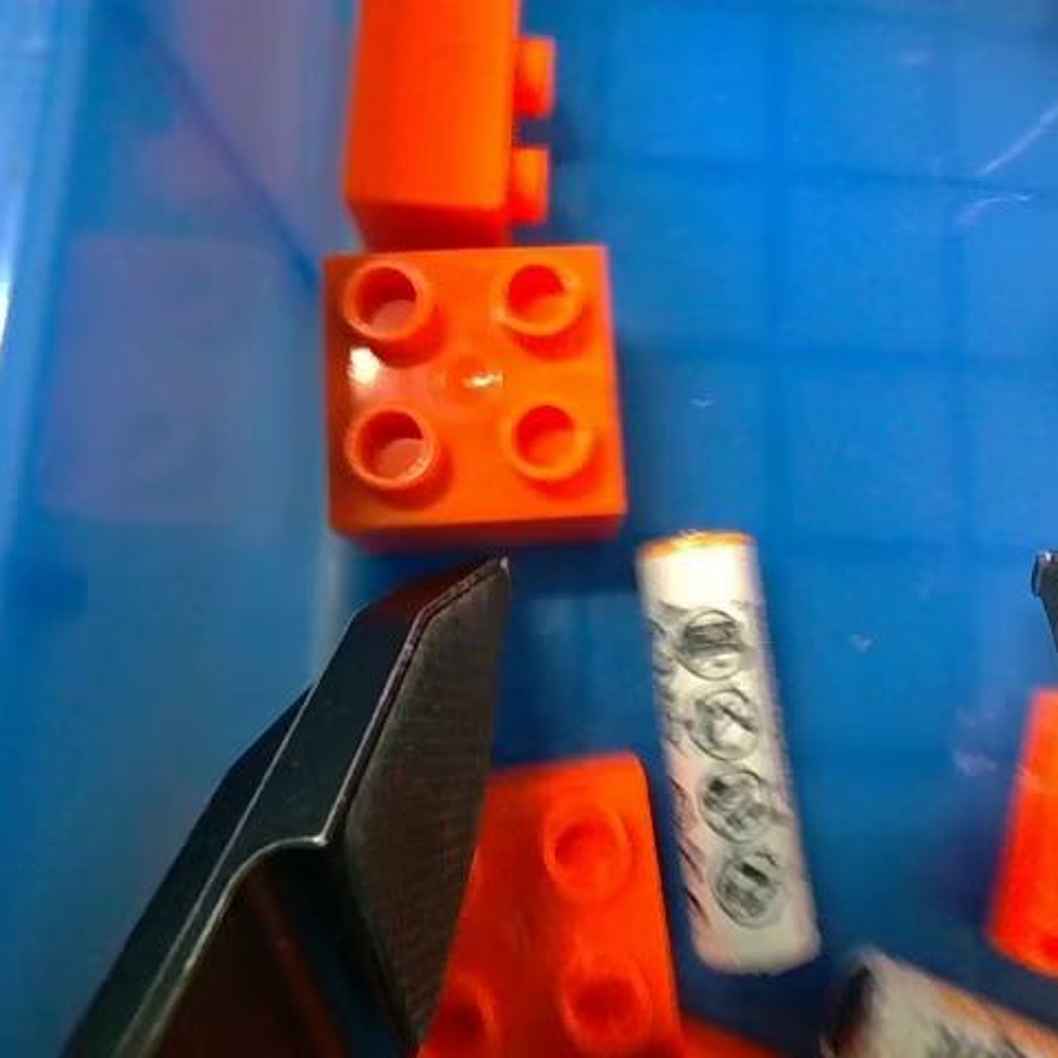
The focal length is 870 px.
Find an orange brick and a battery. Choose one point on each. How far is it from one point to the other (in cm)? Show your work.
Orange brick: at (472, 419), depth: about 9.4 cm
Battery: at (724, 748), depth: about 9.9 cm
Gap across the image: about 4.6 cm
Depth gap = 9.9 - 9.4 = 0.5 cm
Total distance = sqrt(gap across the image^2 + depth gap^2) = sqrt(4.6^2 + 0.5^2) = 4.6 cm
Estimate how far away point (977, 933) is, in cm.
10.6
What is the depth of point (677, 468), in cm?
11.6
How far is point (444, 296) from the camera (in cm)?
9.5
